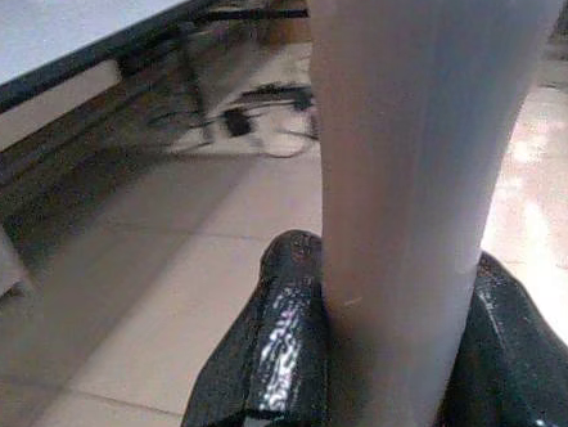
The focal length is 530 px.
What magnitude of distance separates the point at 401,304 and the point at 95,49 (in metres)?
0.578

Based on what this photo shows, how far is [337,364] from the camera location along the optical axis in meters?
0.071

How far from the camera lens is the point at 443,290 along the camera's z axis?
2.44 inches

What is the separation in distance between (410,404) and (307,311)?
0.075 feet

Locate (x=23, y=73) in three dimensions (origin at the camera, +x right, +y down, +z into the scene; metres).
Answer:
(-0.232, -0.125, 0.494)

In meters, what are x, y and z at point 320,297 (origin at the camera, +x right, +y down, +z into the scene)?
(0.005, 0.011, 0.071)

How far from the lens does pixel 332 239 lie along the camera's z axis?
0.065m

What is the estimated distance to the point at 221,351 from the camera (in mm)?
70

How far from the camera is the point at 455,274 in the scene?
61mm

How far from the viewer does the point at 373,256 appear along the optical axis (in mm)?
60

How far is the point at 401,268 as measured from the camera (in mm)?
59

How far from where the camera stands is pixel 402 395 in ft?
0.236

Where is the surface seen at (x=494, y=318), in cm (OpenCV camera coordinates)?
(2.8, 1.4, 6.7)

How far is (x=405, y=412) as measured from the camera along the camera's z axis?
0.074 m
